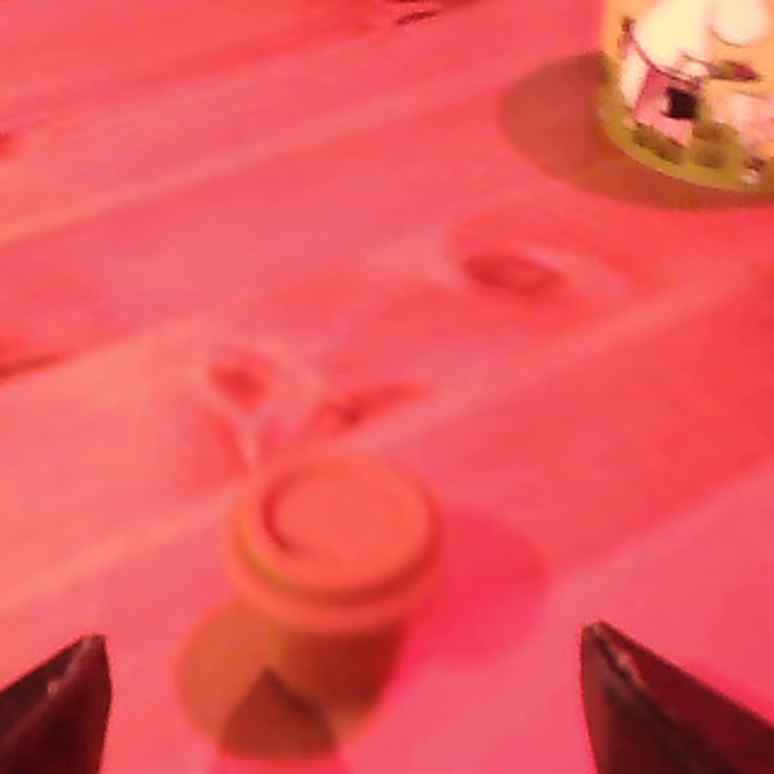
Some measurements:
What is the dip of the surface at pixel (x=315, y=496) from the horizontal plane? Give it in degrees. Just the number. 2
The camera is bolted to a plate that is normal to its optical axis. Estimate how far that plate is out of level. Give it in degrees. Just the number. 48
